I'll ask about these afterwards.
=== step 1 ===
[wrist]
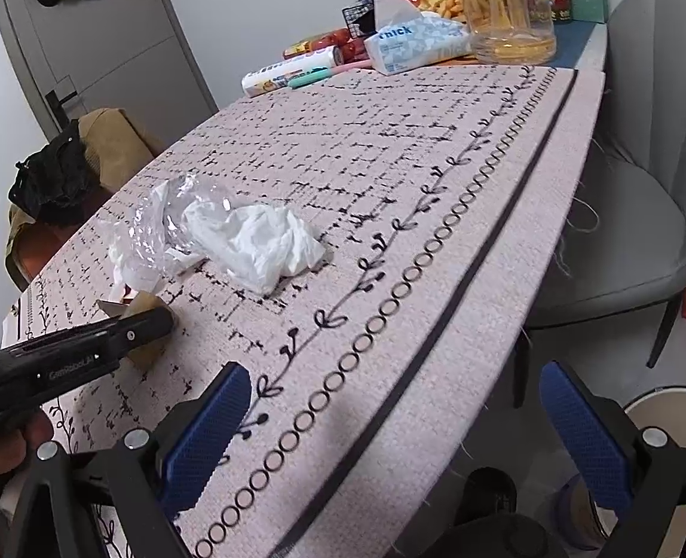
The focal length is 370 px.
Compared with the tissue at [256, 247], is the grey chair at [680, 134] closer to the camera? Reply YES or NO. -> NO
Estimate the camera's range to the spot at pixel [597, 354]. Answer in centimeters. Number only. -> 76.4
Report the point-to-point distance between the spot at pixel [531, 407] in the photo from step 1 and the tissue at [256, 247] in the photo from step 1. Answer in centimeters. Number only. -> 81.8
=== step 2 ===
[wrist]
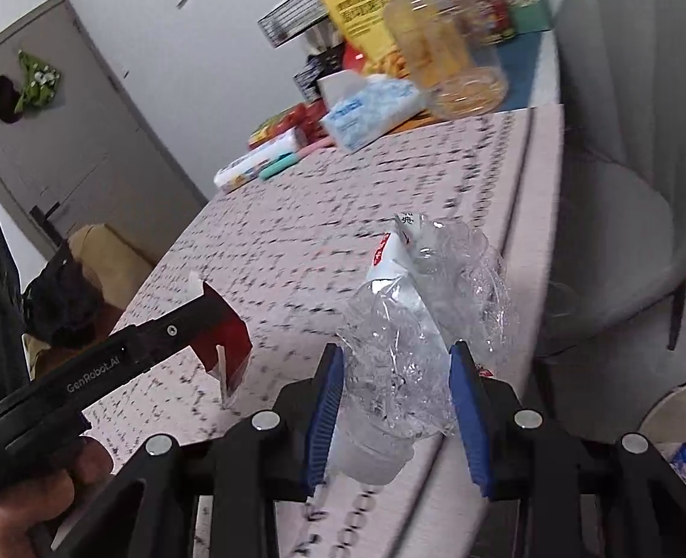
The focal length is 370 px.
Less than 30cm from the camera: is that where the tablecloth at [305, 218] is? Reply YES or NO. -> NO
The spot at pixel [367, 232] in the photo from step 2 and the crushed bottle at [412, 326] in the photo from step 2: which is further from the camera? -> spot at pixel [367, 232] in the photo from step 2
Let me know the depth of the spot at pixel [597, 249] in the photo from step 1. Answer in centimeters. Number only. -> 48.7
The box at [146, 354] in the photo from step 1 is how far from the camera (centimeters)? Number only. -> 21.3
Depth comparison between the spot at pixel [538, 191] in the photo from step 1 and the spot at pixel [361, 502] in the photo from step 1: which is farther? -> spot at pixel [538, 191] in the photo from step 1
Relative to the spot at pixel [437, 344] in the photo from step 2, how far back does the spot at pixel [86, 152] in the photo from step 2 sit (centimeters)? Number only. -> 132.7
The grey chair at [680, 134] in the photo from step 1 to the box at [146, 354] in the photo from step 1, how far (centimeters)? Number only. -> 82.9
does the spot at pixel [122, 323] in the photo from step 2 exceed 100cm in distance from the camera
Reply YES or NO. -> NO
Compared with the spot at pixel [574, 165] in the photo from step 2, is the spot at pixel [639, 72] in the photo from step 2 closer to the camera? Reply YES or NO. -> YES
